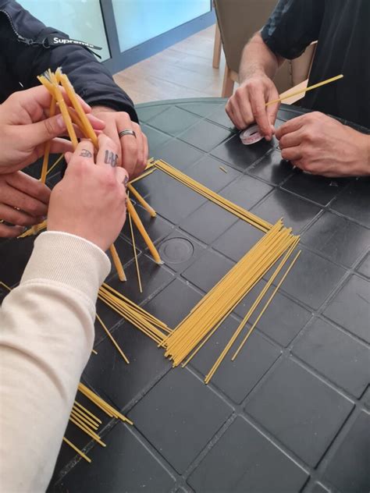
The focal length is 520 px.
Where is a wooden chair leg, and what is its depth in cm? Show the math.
Pixel: (216, 47)
Opposite edges: (216, 68), (217, 23)
Apparent size = sqrt((217 - 216)**2 + (68 - 23)**2) = 45 px
True size ~ 17.9 cm
Distance = focal length * true size / apparent size = 520 * 17.9 / 45 = 206.8 cm
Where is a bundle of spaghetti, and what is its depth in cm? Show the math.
Pixel: (227, 293)
Opposite edges: (168, 356), (288, 229)
Apparent size = sqrt((288 - 168)**2 + (356 - 229)**2) = 175 px
True size ~ 21.6 cm
Distance = focal length * true size / apparent size = 520 * 21.6 / 175 = 64.2 cm
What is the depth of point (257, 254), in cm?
68.6
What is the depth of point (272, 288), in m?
0.652
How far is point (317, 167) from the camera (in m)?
0.781
